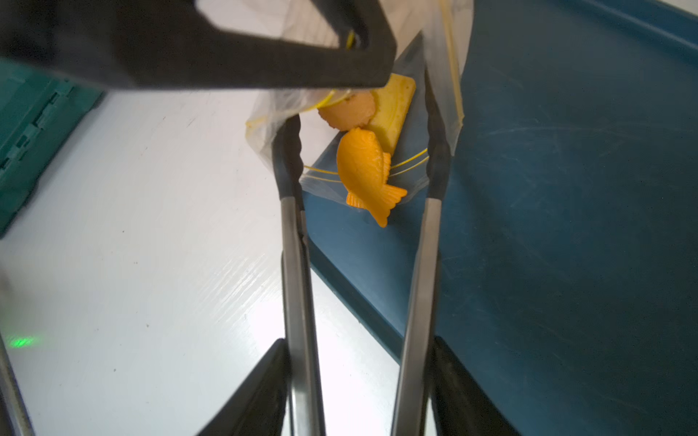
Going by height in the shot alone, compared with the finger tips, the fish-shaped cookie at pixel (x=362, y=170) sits higher.
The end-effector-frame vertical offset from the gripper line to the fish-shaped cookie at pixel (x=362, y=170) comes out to 1.5 inches up.
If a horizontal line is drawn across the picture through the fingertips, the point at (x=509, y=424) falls below it.
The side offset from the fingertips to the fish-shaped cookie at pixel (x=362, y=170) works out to 0.2 inches right.
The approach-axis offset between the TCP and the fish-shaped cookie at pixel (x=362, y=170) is 3.8 inches.
